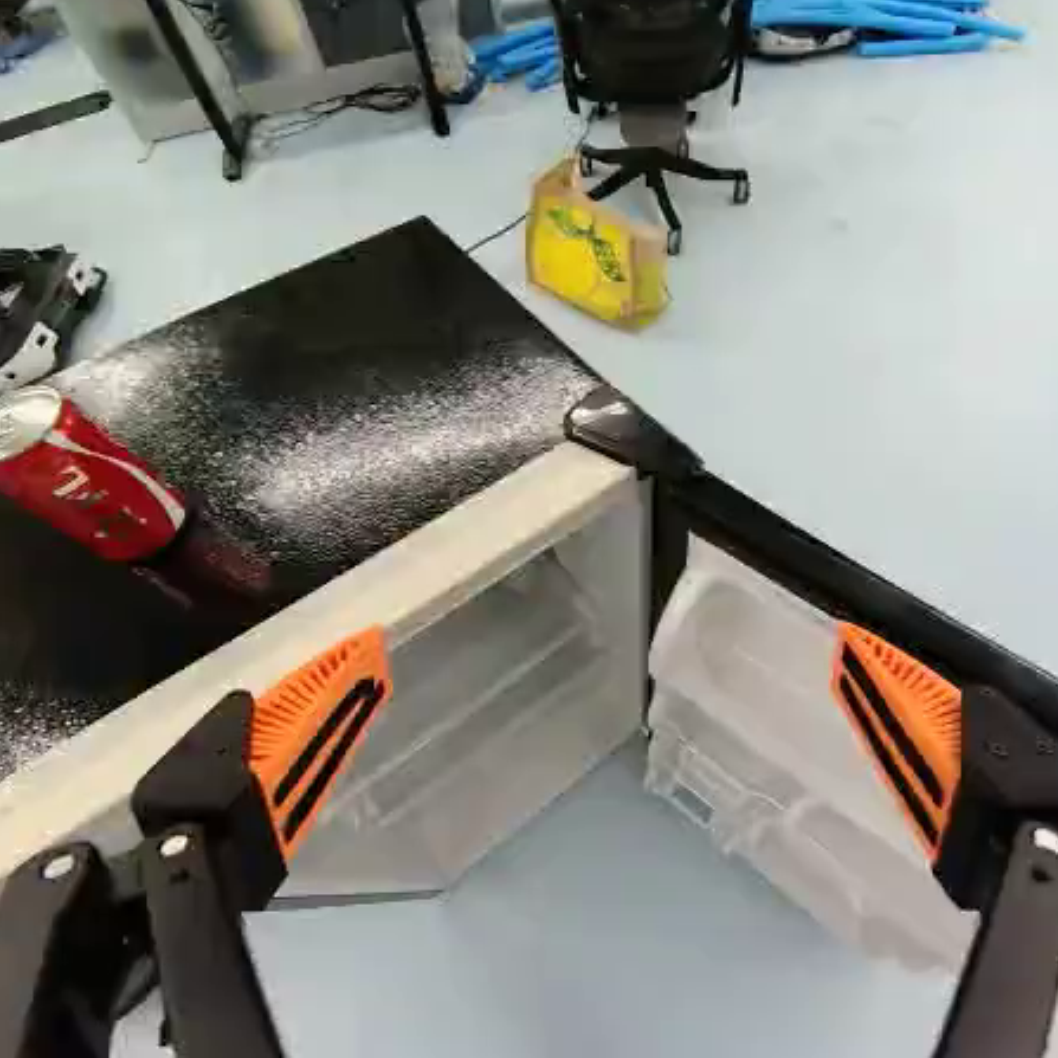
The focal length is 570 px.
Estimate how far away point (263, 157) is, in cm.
238.4
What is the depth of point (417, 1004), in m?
0.83
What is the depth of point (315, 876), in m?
0.54
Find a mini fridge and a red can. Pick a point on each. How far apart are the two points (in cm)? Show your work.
Mini fridge: at (465, 547), depth ≈ 34.8 cm
Red can: at (74, 476), depth ≈ 30.2 cm
Gap in the image plane ≈ 20.6 cm
Depth gap = 34.8 − 30.2 = 4.6 cm
Distance = √(gap in the image plane² + depth gap²) = √(20.6² + 4.6²) = 21.1 cm
